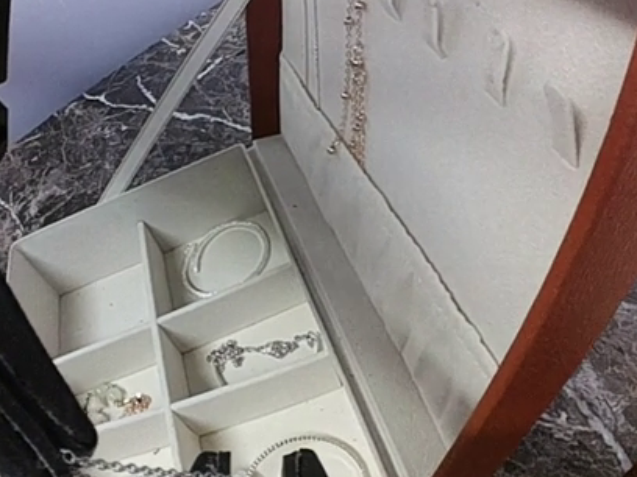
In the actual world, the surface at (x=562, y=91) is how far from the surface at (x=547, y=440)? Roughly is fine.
19 cm
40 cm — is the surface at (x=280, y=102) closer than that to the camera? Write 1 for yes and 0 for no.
1
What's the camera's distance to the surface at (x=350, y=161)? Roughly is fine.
22 cm
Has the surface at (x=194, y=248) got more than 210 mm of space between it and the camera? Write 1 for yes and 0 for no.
1
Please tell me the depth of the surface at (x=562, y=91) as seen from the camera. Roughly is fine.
10 cm
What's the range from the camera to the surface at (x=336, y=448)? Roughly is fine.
24 cm
